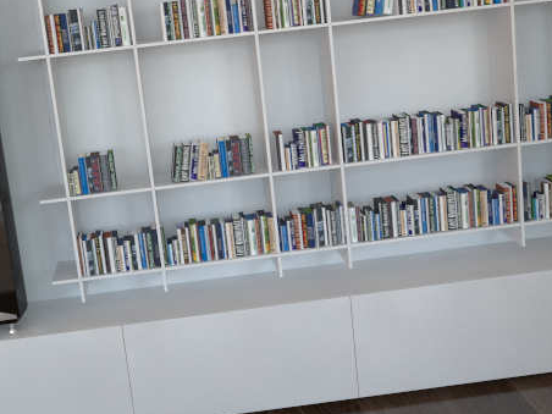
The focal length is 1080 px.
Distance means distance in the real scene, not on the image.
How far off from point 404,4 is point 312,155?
0.49m

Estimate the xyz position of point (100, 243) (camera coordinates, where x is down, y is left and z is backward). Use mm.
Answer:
(105, 500, -3063)

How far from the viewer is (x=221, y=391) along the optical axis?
3.04 meters

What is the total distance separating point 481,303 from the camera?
10.1 feet

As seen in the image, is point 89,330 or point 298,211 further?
point 298,211

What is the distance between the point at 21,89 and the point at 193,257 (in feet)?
2.32

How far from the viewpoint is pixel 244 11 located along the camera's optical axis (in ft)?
9.75

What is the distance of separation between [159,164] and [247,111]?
31 centimetres

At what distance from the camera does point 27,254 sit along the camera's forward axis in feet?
10.7

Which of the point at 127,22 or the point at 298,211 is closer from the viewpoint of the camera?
the point at 127,22

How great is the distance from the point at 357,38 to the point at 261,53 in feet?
0.95

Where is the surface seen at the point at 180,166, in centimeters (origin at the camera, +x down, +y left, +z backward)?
(-11, 27, -305)

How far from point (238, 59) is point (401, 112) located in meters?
0.52

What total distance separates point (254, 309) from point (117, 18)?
884mm

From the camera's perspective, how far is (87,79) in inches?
125

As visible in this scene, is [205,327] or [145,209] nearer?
[205,327]

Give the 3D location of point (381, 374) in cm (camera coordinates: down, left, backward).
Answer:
(48, -30, -309)

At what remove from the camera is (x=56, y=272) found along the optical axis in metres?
3.15

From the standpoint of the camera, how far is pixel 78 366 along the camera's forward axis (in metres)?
2.98

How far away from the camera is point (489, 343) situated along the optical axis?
122 inches

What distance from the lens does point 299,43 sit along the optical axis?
10.6 feet
